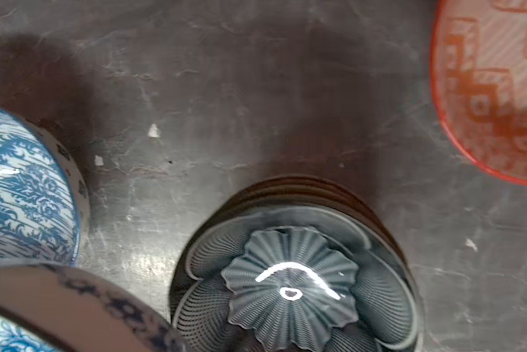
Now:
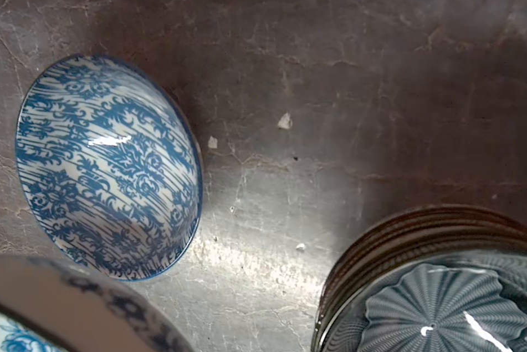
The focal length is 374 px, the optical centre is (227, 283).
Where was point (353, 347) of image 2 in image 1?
[222, 317]
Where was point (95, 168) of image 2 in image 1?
[0, 201]
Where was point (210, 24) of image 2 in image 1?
[72, 59]
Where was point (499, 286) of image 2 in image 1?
[323, 240]
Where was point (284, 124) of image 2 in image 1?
[153, 134]
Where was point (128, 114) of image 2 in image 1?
[17, 148]
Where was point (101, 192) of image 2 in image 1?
[10, 222]
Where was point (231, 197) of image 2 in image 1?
[126, 206]
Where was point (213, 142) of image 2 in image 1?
[99, 160]
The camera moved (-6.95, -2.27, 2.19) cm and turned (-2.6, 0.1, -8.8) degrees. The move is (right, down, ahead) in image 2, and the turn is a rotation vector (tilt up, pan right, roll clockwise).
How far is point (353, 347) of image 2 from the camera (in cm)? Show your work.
Same point in image 1: (222, 317)
Lens distortion: small
Without the rotation = (222, 317) rotated by (2.6, -0.1, 8.8) degrees = (218, 299)
Shift in x = 218 - 353 = -135 px
Pixels from centre = 218 - 227 = -9 px
Depth = (focal length × move right - pixels from centre × move ahead) / shift = (374 × (-6.95) - (-9) × 2.19) / (-135) = (-2599.3 - (-19.71)) / (-135) = -2579.59 / (-135) = 19.1 cm
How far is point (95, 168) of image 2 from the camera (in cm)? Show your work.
Same point in image 1: (0, 201)
Lens distortion: small, but non-square pixels can throw off triangulation
Depth ≈ 25.6 cm
